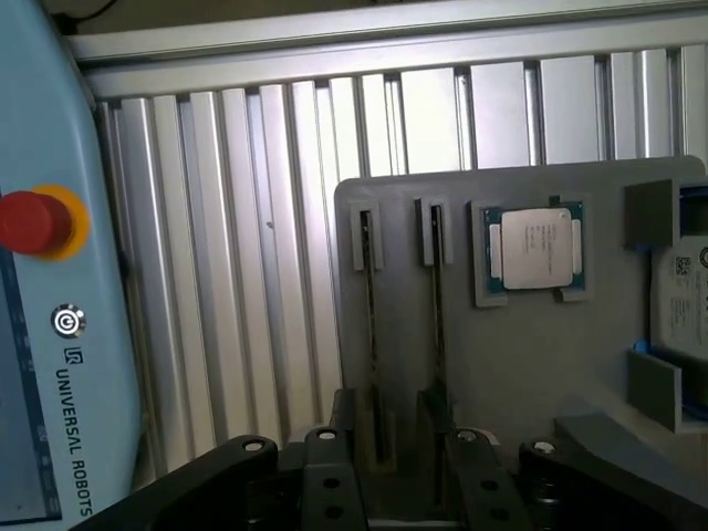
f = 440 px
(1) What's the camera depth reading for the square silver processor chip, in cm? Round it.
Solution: 23 centimeters
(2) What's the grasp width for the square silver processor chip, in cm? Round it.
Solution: 4 centimeters
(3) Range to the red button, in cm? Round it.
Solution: 20 centimeters
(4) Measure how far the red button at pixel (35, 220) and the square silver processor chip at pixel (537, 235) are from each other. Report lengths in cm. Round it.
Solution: 24 centimeters
